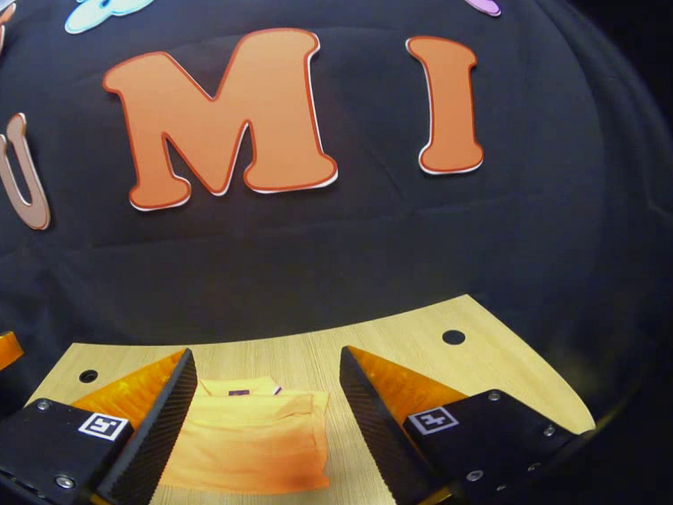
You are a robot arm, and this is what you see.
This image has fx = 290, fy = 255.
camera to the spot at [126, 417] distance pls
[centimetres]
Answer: The depth is 6.6 centimetres.
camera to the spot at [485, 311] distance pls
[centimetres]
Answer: The depth is 63.0 centimetres.
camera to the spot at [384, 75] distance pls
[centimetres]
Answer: The depth is 39.8 centimetres.
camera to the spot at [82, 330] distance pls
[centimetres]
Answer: The depth is 49.7 centimetres.
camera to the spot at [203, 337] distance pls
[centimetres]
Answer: The depth is 57.5 centimetres.
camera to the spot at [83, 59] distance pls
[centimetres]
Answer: The depth is 22.7 centimetres.
